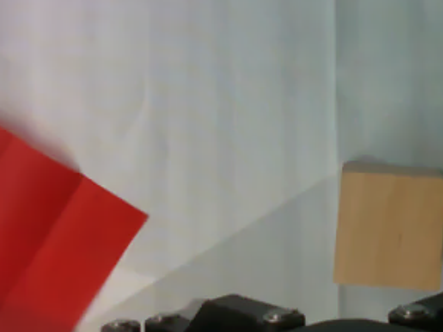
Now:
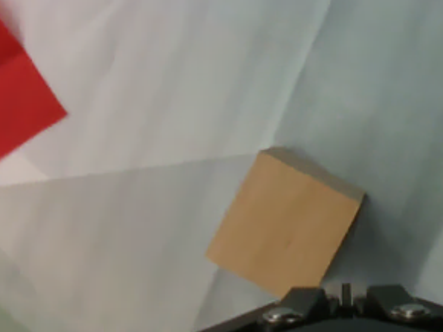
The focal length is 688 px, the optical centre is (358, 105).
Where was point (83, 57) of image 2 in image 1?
[139, 159]
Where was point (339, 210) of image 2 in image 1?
[431, 193]
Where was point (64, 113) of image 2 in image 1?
[145, 216]
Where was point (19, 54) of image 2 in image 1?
[81, 181]
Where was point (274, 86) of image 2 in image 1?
[318, 112]
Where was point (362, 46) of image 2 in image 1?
[380, 45]
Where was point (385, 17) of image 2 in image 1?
[389, 11]
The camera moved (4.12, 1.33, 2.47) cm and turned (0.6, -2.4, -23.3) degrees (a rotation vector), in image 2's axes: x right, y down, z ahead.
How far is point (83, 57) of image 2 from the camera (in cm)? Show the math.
Match in image 1: (139, 159)
Lens distortion: small
Without the rotation = (139, 159) rotated by (-0.6, 2.4, 23.3) degrees = (165, 81)
Shift in x = 165 - 83 = 82 px
Pixels from centre = 165 - 358 = -193 px
Depth = (focal length * move right - pixels from centre * move ahead) / shift = (688 * 4.12 - (-193) * 2.47) / 82 = (2834.56 - (-476.71)) / 82 = 3311.27 / 82 = 40.4 cm
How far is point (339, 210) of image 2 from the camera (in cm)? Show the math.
Match in image 1: (431, 193)
Lens distortion: small
Without the rotation = (431, 193) rotated by (-0.6, 2.4, 23.3) degrees = (417, 228)
Shift in x = 417 - 339 = 78 px
Pixels from centre = 417 - 358 = 59 px
Depth = (focal length * move right - pixels from centre * move ahead) / shift = (688 * 4.12 - 59 * 2.47) / 78 = (2834.56 - 145.73) / 78 = 2688.83 / 78 = 34.5 cm
